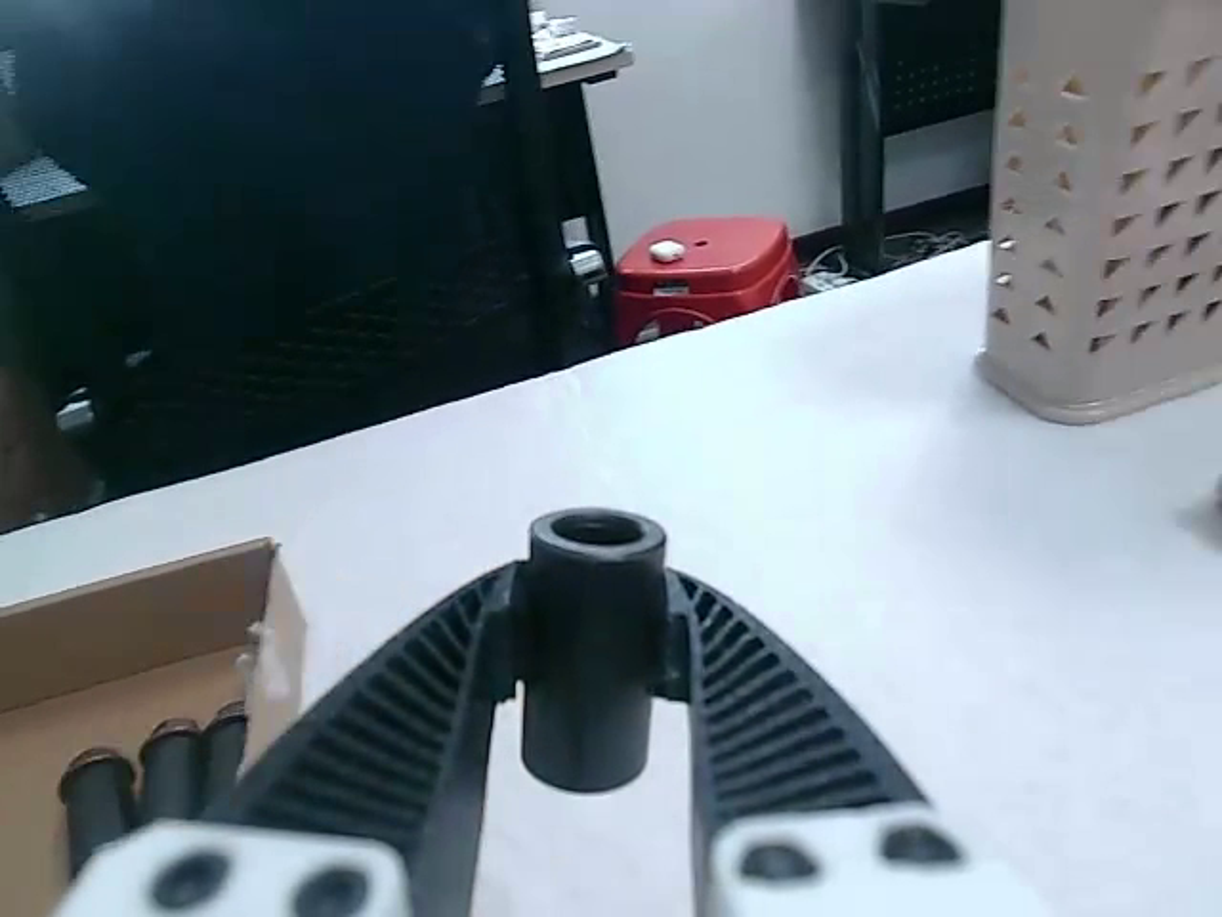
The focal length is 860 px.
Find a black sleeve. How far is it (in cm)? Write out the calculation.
Position in the image: (594, 574)
Edge pixels: (572, 791), (606, 509)
Span in pixels = sqrt((606 - 572)**2 + (791 - 509)**2) = 284 px
Actual span ~ 4.2 cm
Depth = focal length * actual span / span in pixels = 860 * 4.2 / 284 = 12.7 cm
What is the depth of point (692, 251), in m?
1.22
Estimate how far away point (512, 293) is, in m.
0.77
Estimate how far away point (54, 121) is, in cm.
60.3
